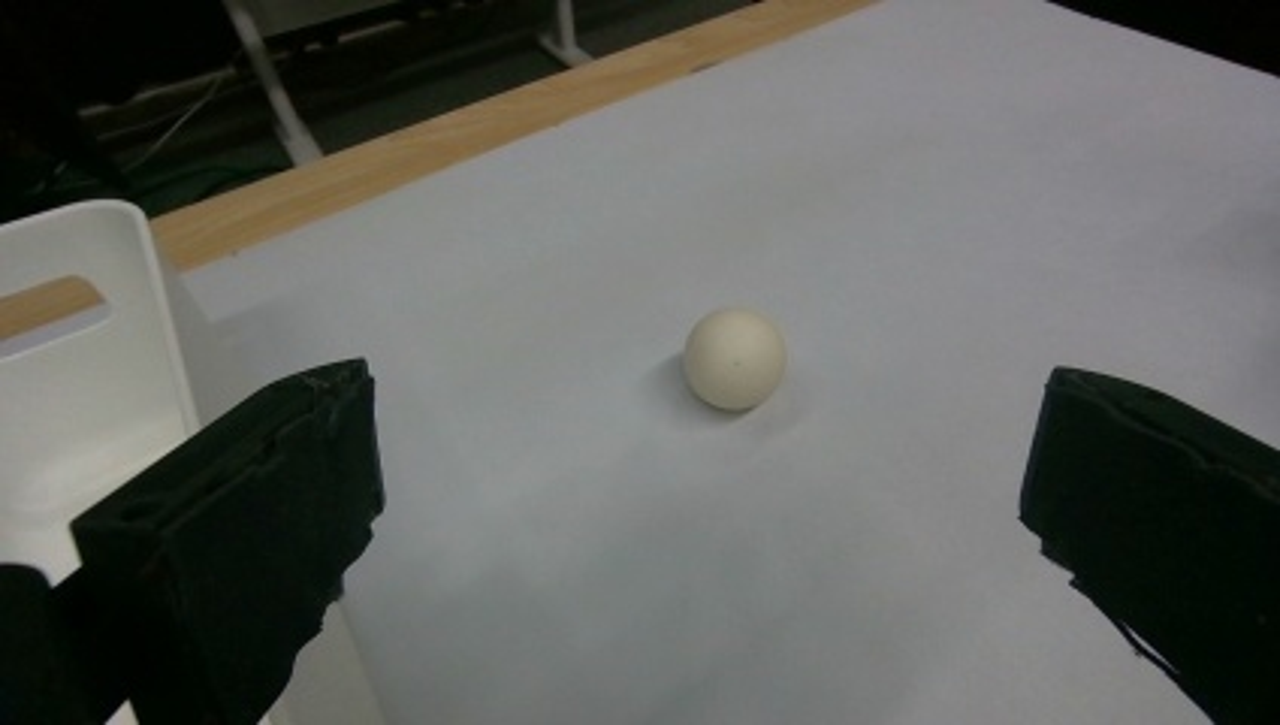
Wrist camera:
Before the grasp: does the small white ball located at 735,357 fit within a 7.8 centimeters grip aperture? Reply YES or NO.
YES
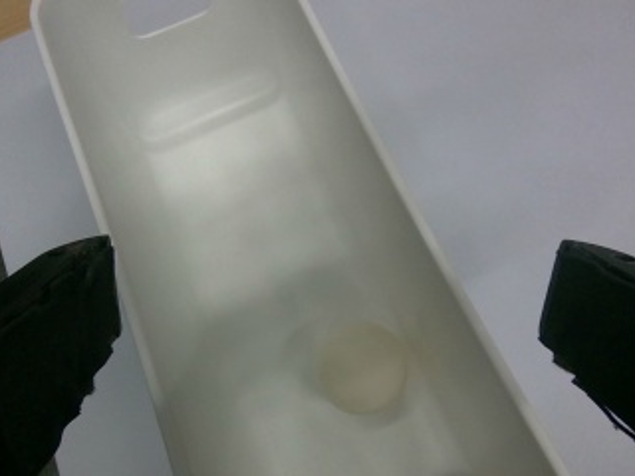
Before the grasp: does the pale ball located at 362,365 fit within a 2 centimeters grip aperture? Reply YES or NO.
NO
